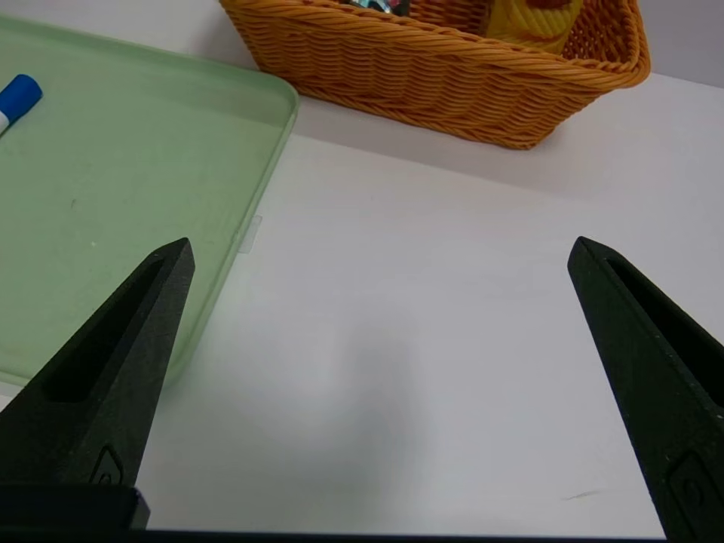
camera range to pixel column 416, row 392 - 25 centimeters.
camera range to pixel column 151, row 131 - 33 centimeters.
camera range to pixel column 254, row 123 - 35 centimeters.
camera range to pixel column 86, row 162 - 31 centimeters.
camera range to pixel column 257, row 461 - 22 centimeters.
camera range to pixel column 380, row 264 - 30 centimeters.
